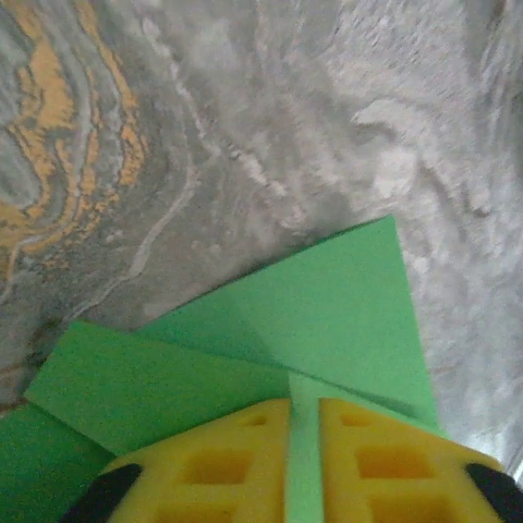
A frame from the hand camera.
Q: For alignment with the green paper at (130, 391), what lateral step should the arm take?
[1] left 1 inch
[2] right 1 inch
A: 1
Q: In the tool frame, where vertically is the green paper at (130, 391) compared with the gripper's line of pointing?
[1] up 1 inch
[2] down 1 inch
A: 1
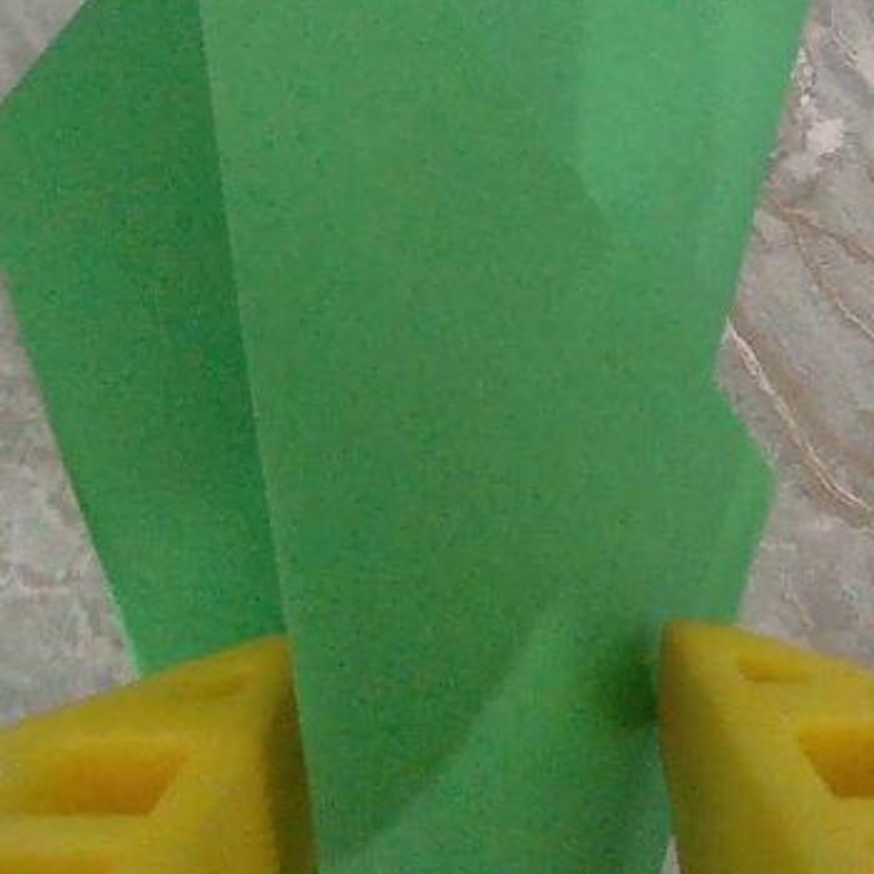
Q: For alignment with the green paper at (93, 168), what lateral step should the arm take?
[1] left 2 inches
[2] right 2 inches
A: 1
